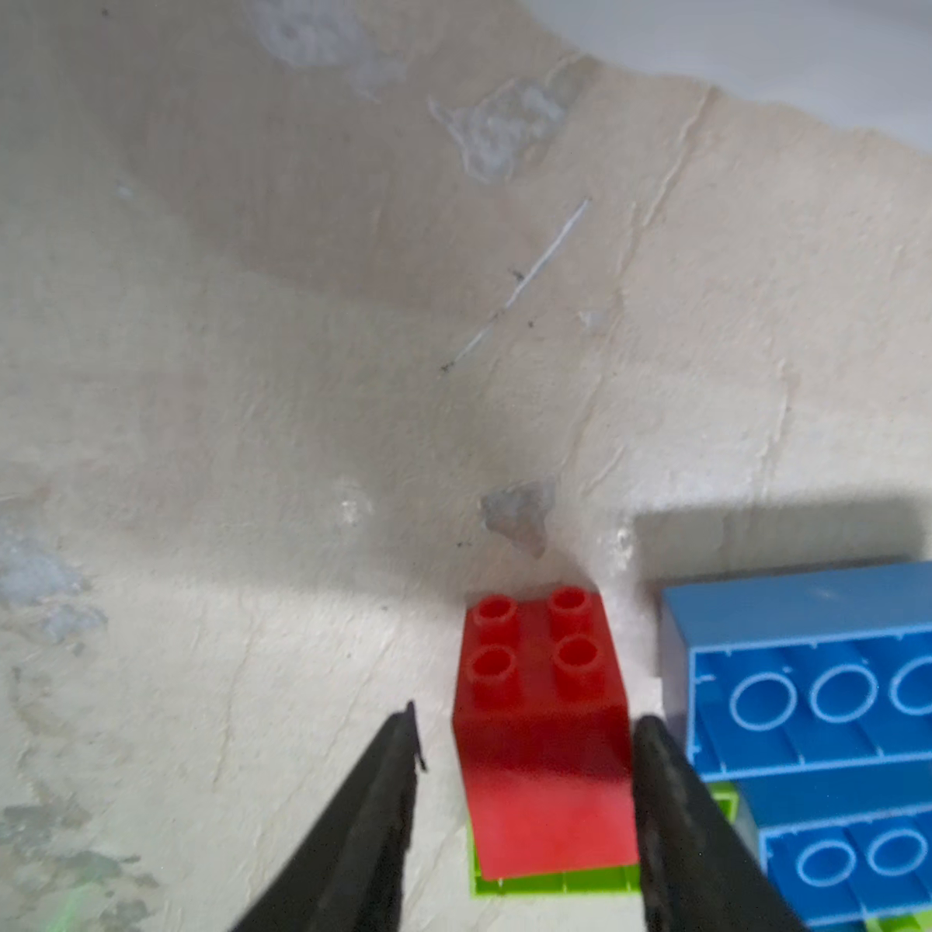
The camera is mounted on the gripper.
Question: If things can only be pushed rightward in the camera's view, which of the small red lego at (542, 700) or the blue lego at (843, 668) should be pushed to widen the gap between them?
Answer: the blue lego

Question: If tape were laid horizontally from the left edge of the picture, which would it reach using less tape, the small red lego at (542, 700) or the blue lego at (843, 668)?
Answer: the small red lego

